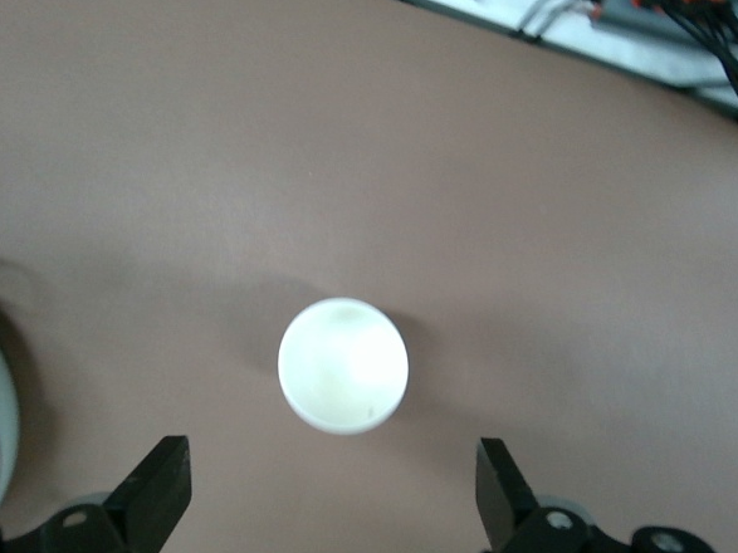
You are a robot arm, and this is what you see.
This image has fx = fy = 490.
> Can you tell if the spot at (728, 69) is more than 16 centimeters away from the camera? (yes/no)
yes
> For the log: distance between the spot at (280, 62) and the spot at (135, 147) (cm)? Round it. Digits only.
13
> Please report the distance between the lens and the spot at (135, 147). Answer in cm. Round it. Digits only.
37
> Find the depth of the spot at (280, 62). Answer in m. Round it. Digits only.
0.37
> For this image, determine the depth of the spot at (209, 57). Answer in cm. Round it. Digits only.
37
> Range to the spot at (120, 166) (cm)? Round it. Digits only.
37
